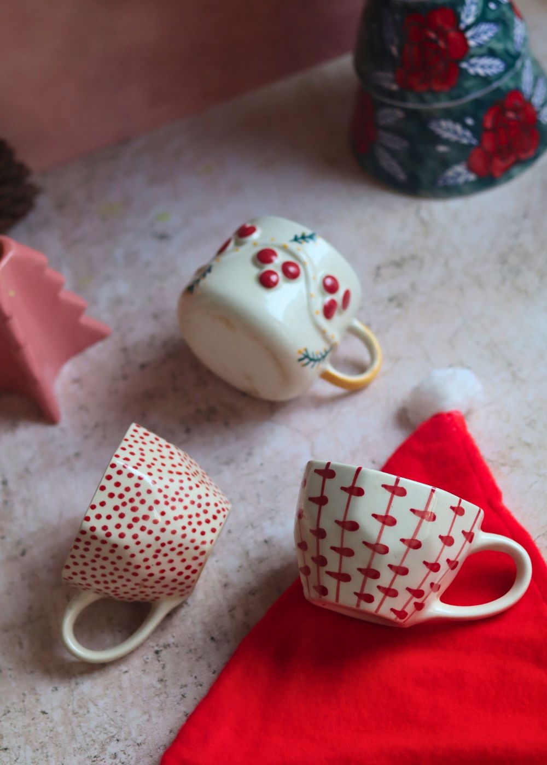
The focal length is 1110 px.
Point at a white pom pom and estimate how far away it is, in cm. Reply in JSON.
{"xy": [443, 394], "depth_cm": 59.8}
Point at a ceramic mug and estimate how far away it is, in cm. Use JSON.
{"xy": [141, 536], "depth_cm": 52.7}
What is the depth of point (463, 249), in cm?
67.9
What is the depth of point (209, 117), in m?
0.783
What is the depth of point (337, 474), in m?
0.499
